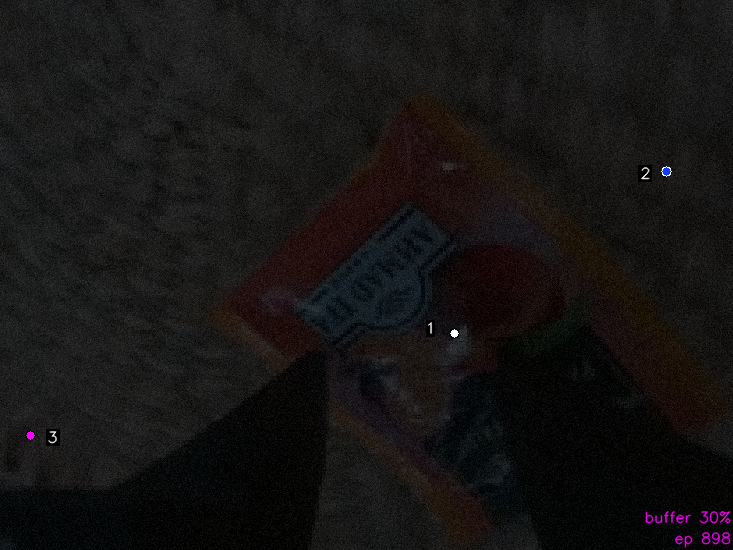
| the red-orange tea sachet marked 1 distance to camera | 99 millimetres |
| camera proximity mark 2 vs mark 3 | mark 2 |
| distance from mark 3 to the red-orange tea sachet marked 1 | 145 millimetres |
